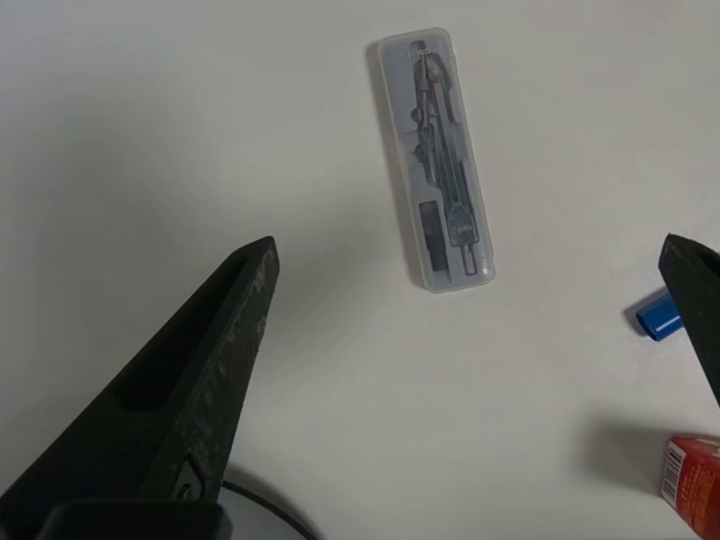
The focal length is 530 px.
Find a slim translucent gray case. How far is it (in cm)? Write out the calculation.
Location: (416, 54)
Edges: (411, 33), (461, 287)
Span in pixels = √((461 - 411)² + (287 - 33)²) = 259 px
Physical span ≈ 13.1 cm
Distance from the camera = focal length · physical span / span in pixels = 530 · 13.1 / 259 = 26.8 cm
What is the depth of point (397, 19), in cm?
27.2
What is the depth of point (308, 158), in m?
0.274
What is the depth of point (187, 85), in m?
0.275
